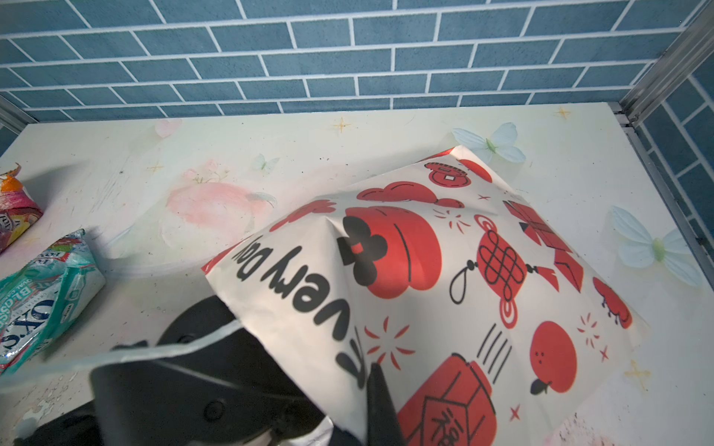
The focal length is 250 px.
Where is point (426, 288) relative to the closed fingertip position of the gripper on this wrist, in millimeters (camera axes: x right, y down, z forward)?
(33, -25, 32)

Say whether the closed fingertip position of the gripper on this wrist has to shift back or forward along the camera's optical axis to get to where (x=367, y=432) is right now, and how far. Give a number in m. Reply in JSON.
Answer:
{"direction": "back", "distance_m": 0.028}

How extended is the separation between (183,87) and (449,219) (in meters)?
0.54

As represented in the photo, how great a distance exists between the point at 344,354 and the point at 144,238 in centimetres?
42.2

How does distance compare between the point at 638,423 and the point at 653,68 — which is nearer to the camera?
the point at 638,423

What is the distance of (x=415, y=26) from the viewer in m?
0.36

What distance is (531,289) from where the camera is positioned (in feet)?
0.52

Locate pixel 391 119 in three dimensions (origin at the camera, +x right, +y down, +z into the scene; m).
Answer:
(0.049, -0.186, 0.440)

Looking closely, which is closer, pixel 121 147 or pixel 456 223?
pixel 456 223

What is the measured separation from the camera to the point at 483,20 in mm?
357

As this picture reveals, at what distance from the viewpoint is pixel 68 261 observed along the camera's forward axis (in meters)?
0.31

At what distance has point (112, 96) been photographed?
47.5 cm

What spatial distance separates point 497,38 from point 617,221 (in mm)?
295

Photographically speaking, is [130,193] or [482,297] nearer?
[482,297]

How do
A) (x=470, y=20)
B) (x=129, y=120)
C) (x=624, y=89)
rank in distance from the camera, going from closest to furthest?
(x=470, y=20) → (x=624, y=89) → (x=129, y=120)

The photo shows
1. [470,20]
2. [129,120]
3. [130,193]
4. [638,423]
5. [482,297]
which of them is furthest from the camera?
[129,120]

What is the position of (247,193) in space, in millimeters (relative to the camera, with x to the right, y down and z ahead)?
(-182, -58, 392)

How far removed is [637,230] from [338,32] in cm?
48.6

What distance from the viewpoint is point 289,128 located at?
446 mm

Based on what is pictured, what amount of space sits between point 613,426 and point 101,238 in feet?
2.17

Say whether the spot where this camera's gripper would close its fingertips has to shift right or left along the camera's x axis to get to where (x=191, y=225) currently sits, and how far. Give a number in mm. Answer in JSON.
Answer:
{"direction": "left", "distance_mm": 253}

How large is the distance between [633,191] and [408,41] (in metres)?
0.38

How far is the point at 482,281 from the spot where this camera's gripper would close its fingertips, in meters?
0.09

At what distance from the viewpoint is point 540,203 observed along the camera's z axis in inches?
13.86

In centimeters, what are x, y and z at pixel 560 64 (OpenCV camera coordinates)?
(31.5, -25.6, 40.3)

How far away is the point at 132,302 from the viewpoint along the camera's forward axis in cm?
32.7

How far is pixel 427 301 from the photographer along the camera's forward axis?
4.91 inches
